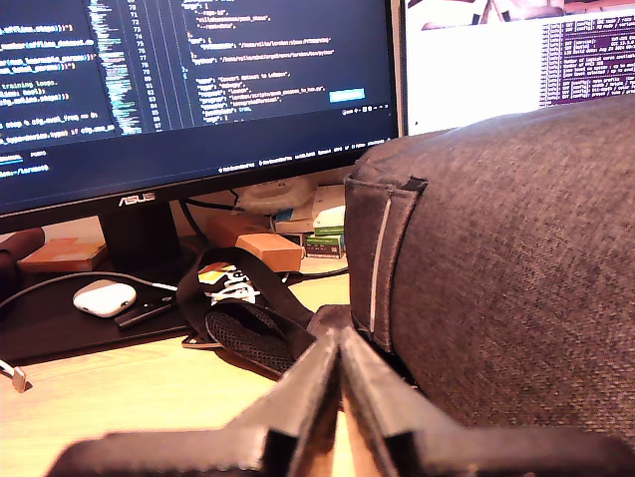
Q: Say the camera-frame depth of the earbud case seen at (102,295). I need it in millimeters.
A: Roughly 507 mm from the viewpoint.
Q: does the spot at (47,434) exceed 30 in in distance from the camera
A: No.
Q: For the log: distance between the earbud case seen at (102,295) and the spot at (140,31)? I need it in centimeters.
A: Looks like 27.9 cm.
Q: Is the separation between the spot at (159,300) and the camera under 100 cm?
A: Yes.
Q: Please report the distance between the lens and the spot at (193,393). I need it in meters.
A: 0.386 m.
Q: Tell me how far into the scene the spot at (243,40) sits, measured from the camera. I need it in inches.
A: I'd say 17.7 in.
